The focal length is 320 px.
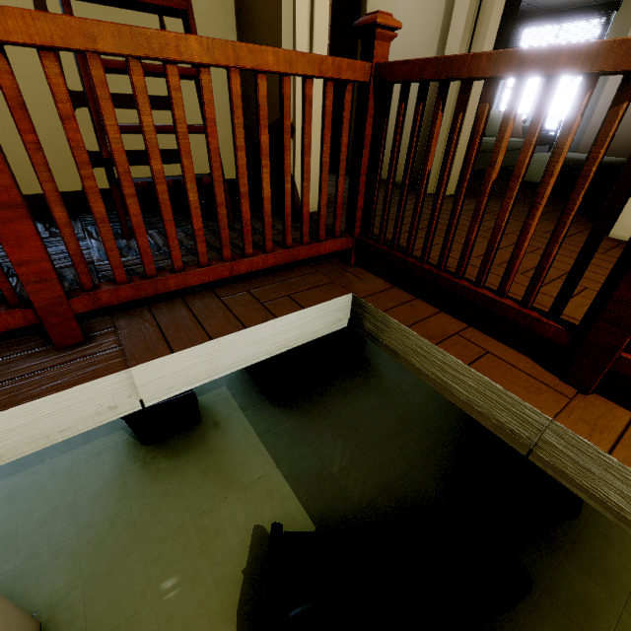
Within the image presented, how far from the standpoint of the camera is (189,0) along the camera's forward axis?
6.01ft

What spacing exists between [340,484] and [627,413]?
11.0 feet

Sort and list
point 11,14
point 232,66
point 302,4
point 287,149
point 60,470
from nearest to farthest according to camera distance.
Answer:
point 11,14, point 232,66, point 287,149, point 302,4, point 60,470

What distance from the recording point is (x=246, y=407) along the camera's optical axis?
4.71 m

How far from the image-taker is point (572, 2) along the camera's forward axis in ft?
21.3

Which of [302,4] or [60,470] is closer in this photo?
[302,4]

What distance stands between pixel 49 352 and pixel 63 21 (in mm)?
981

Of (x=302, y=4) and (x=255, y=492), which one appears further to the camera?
(x=255, y=492)

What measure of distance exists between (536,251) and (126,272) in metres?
2.57

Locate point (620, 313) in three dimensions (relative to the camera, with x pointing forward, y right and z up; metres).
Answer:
(0.91, 0.88, 0.01)

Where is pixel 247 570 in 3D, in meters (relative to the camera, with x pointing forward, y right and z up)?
(3.06, -0.65, -2.47)

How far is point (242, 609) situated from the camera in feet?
9.24

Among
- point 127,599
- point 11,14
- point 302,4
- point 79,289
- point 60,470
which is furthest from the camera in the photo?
point 60,470

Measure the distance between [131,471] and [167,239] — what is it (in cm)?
379

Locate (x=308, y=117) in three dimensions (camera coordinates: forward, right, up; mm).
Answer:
(1309, -31, 820)

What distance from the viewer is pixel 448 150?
3.98ft

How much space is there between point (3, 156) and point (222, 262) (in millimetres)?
714

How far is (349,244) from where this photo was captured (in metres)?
1.76

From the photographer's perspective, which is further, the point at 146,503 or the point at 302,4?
the point at 146,503

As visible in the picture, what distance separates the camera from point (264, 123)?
1219 mm

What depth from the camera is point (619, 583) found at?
10.1 ft

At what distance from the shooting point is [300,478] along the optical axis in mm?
3836

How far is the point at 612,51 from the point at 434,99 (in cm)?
310
